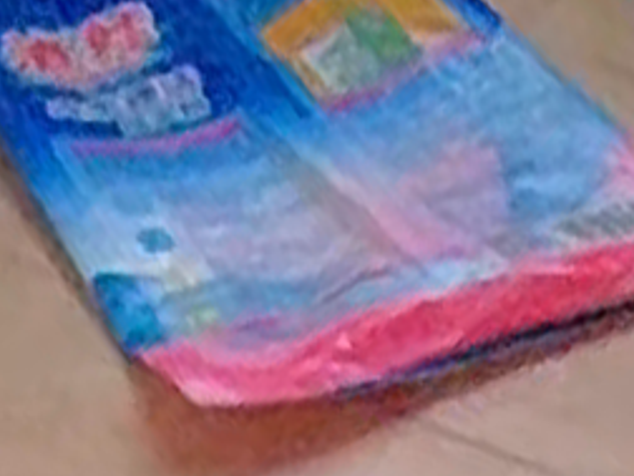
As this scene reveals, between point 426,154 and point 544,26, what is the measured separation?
155mm

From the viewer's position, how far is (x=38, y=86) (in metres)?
1.050

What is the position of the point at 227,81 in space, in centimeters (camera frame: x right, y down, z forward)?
(-4.8, -8.4, 105.5)

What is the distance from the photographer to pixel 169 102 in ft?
3.403

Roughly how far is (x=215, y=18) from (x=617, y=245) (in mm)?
276

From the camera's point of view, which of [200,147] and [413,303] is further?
[200,147]

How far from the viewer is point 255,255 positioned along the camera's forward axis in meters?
0.943

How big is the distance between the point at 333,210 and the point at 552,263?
0.113 metres

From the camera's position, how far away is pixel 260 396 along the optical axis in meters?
0.837

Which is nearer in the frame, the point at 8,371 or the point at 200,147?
the point at 8,371

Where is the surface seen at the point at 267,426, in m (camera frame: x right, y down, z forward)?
(-0.021, 0.080, 0.828)

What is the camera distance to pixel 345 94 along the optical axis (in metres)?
1.051

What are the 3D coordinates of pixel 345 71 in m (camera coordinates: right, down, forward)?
(0.015, -0.090, 1.064)

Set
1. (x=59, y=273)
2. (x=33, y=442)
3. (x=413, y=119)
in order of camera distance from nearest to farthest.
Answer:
(x=33, y=442) < (x=59, y=273) < (x=413, y=119)

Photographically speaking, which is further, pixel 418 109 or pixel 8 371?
pixel 418 109

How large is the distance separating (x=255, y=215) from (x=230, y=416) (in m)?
0.169

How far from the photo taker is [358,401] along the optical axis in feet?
2.785

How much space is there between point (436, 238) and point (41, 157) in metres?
0.209

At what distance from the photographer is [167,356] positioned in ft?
2.877

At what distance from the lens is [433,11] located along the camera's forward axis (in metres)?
1.083

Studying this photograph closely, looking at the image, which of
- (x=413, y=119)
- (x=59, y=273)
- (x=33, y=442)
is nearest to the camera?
(x=33, y=442)

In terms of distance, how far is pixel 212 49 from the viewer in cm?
107.7

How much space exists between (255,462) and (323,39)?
0.335 meters
